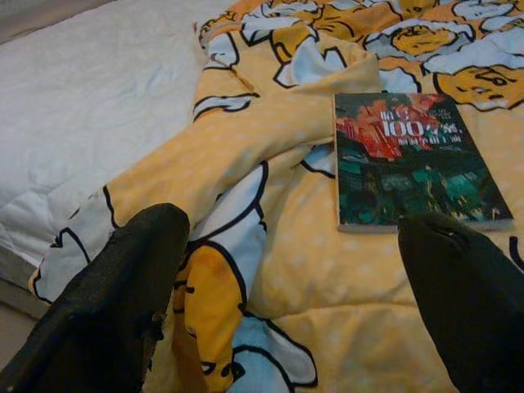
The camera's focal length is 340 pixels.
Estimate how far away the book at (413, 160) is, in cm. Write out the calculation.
Physical size: about 14.1 cm
Edges: (336, 163), (483, 159)
Size in the image = sqrt((483 - 336)^2 + (163 - 159)^2) = 147 px
Depth = focal length * physical size / size in the image = 340 * 14.1 / 147 = 32.6 cm
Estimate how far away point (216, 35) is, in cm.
56.3
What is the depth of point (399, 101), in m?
0.400
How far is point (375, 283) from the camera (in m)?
0.277
